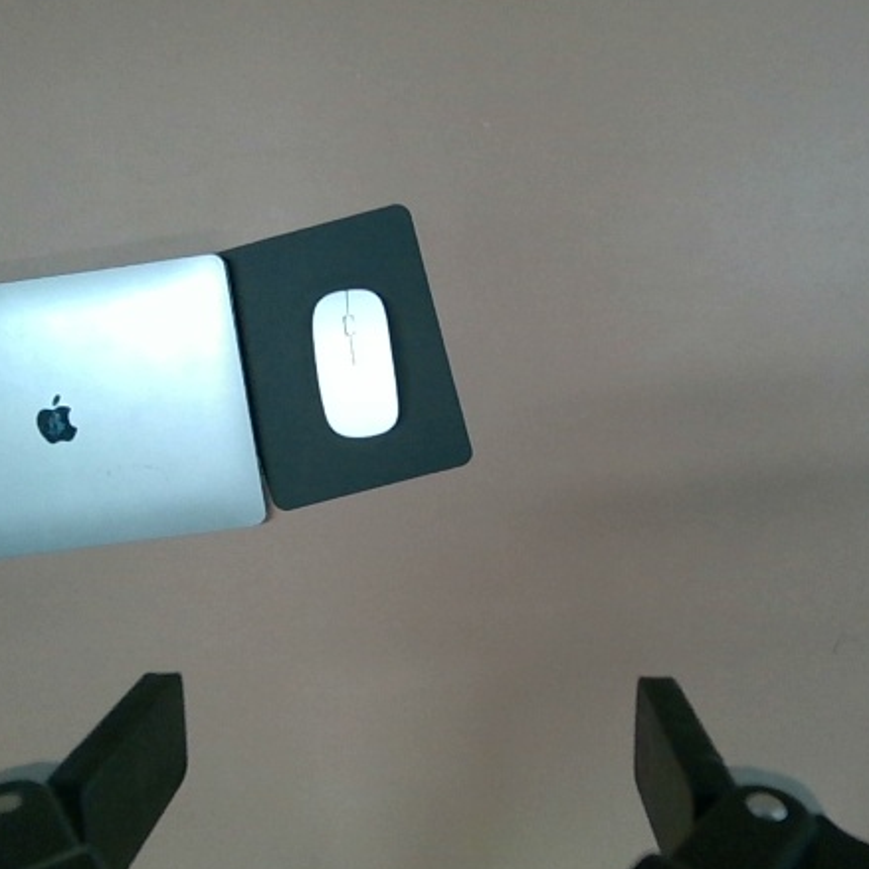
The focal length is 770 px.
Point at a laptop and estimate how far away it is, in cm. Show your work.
Position in the image: (58, 412)
Endpoints: (32, 280), (70, 547)
Size in the image = √((70 − 32)² + (547 − 280)²) = 270 px
Actual size ≈ 20.8 cm
Distance from the camera = focal length × actual size ÷ size in the image = 770 × 20.8 ÷ 270 = 59.3 cm
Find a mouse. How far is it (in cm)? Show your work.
Position in the image: (347, 323)
Endpoints: (346, 289), (363, 436)
Size in the image = √((363 − 346)² + (436 − 289)²) = 148 px
Actual size ≈ 11.3 cm
Distance from the camera = focal length × actual size ÷ size in the image = 770 × 11.3 ÷ 148 = 58.8 cm
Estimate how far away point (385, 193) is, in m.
0.586
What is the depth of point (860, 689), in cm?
64.2
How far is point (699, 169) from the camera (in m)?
0.587
